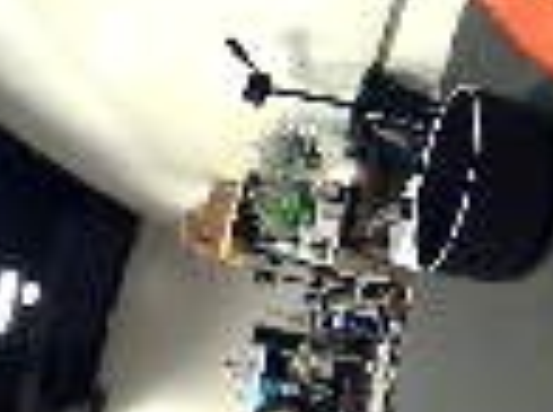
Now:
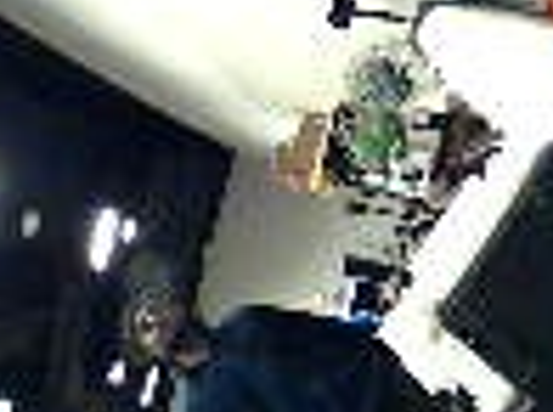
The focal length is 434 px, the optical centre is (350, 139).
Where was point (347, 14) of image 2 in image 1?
[261, 91]
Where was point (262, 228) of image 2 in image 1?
[168, 295]
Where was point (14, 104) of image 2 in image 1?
out of view
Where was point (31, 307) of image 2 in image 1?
out of view
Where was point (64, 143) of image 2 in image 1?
out of view
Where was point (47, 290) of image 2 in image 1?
out of view
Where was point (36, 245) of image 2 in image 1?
out of view
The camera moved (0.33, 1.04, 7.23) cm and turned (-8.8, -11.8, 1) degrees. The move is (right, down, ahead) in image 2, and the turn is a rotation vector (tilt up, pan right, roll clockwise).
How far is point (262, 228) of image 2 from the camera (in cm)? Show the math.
In image 1: (168, 295)
Lens distortion: too large to triangulate
Depth by eye ~ 711.0 cm
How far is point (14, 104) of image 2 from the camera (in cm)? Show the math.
In image 1: out of view, so can't triangulate
Depth by eye ~ 332.0 cm
